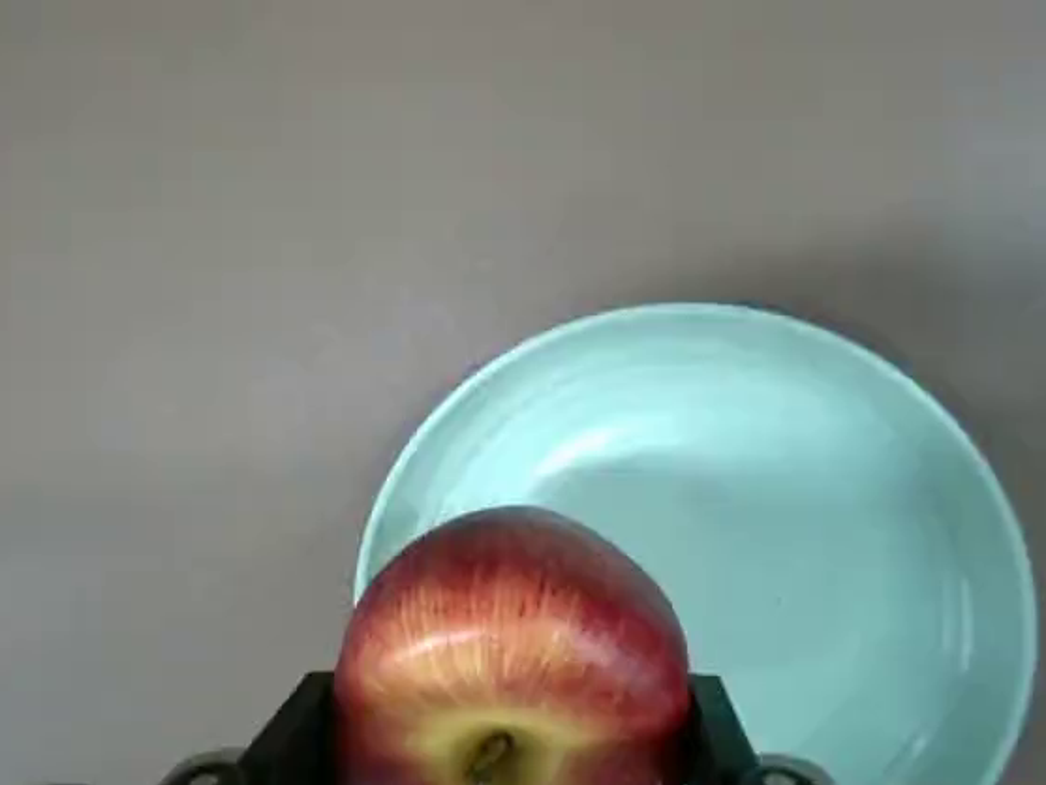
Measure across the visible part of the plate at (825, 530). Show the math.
True size ≈ 18.2 cm
Edge pixels: (444, 401), (1036, 651)
Size in the image = sqrt((1036 - 444)^2 + (651 - 401)^2) = 643 px
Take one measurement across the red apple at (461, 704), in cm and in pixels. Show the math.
True size ≈ 6.3 cm
Edge pixels: (337, 704), (688, 704)
Size in the image = 688 - 337 = 351 px
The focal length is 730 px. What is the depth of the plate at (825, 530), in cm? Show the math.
Depth = focal length * true size / size in the image = 730 * 18.2 / 643 = 20.7 cm
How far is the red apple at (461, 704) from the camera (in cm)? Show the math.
Depth = focal length * true size / size in the image = 730 * 6.3 / 351 = 13.1 cm
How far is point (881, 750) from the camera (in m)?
0.224
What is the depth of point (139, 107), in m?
0.237
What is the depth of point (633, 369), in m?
0.217
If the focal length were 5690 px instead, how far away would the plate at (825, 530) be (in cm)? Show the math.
Depth = focal length * true size / size in the image = 5690 * 18.2 / 643 = 161.1 cm
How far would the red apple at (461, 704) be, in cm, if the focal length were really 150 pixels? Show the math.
Depth = focal length * true size / size in the image = 150 * 6.3 / 351 = 2.7 cm
